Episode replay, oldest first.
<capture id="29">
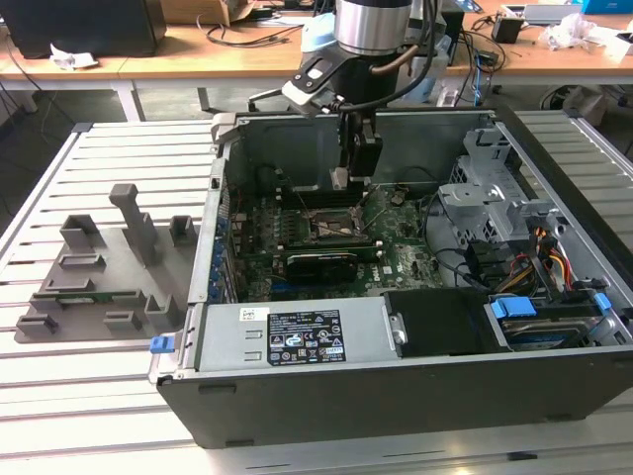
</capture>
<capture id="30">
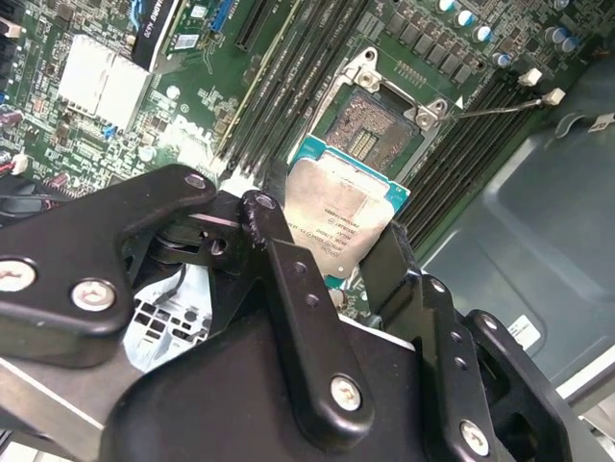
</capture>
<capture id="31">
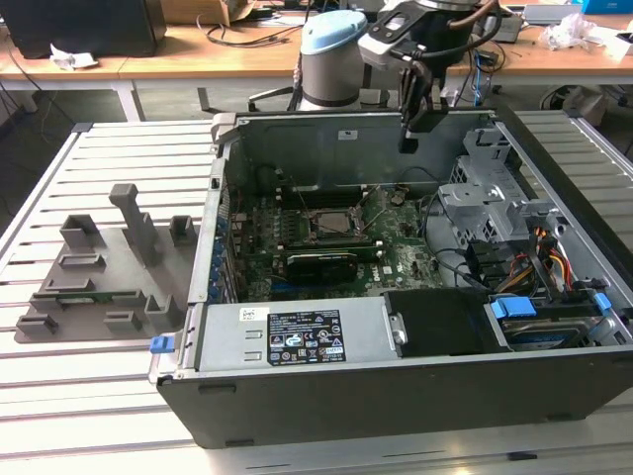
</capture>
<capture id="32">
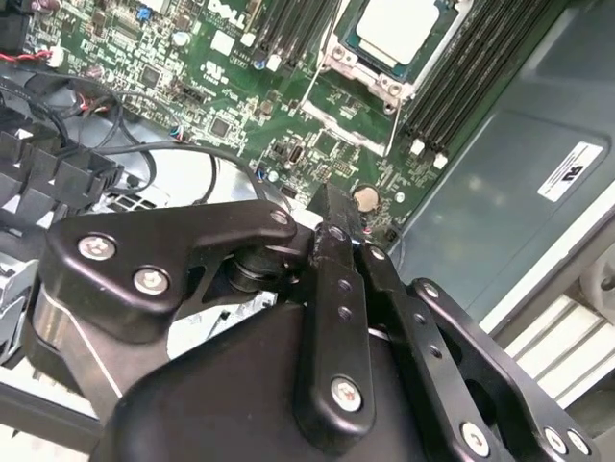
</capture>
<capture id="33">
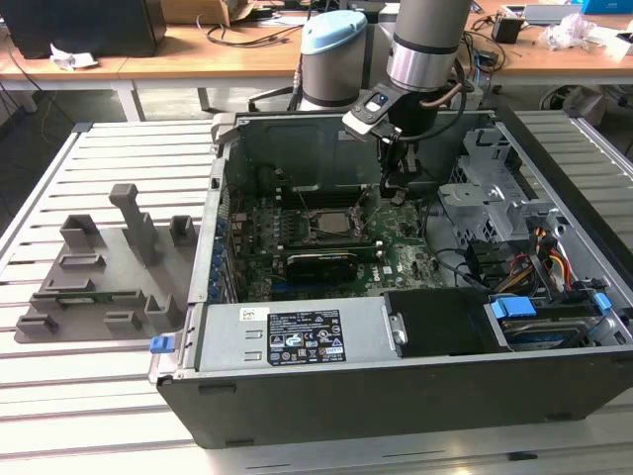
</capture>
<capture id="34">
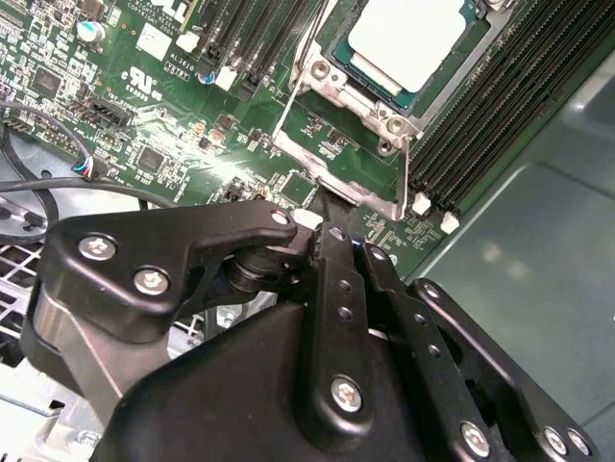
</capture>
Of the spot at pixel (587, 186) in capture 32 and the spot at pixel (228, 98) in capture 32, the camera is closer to the spot at pixel (587, 186) in capture 32.
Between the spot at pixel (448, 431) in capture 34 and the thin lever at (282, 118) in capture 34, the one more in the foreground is the spot at pixel (448, 431) in capture 34.
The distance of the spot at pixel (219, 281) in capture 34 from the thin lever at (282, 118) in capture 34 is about 11 cm.
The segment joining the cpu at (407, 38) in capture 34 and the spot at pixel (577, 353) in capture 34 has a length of 15 cm.
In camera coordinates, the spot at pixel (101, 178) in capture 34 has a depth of 21 cm.
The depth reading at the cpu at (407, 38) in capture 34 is 18 cm.
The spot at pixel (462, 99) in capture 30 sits 25 cm from the camera.
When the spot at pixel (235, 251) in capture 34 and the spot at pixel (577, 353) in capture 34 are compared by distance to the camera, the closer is the spot at pixel (235, 251) in capture 34.
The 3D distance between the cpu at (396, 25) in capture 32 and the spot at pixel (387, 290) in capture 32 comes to 21 cm.
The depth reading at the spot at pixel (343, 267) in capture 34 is 11 cm.
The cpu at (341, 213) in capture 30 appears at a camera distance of 14 cm.
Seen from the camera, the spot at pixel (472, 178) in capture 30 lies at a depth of 27 cm.
